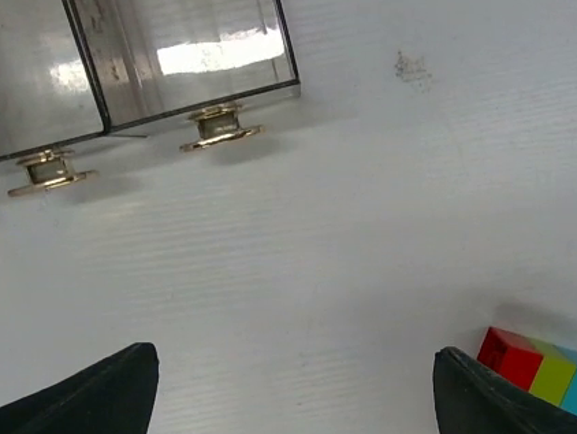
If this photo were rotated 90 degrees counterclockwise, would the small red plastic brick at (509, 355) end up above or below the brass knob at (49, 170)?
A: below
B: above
B: above

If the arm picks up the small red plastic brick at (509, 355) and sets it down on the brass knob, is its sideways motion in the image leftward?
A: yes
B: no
A: yes

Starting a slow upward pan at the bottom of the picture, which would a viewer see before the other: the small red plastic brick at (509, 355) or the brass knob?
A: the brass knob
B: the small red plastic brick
B: the small red plastic brick

